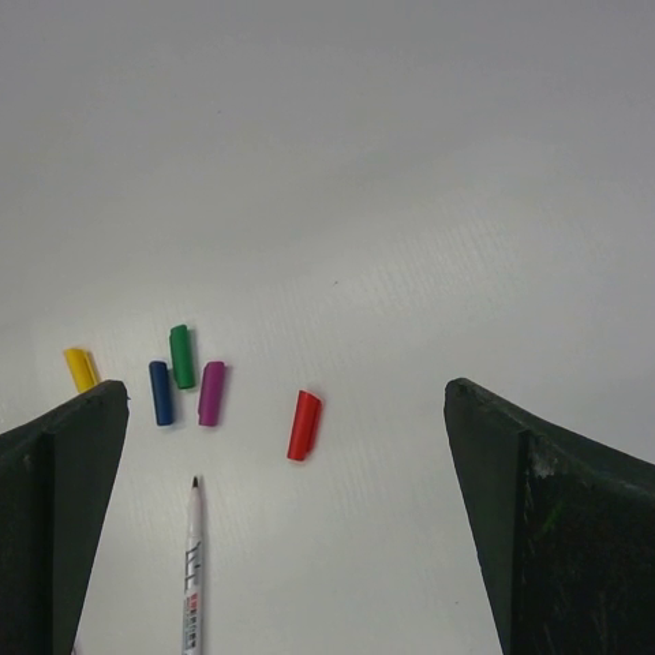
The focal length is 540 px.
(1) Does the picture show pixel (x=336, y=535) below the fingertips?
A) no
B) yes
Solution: B
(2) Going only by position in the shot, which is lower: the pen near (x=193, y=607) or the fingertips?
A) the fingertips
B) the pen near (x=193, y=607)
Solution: B
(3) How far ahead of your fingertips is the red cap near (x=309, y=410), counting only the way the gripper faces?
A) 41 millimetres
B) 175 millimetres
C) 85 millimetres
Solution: C
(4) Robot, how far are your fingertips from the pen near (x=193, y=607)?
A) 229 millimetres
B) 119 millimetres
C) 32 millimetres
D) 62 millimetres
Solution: A
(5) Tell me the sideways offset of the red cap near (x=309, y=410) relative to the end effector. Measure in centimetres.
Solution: 1.3 centimetres right
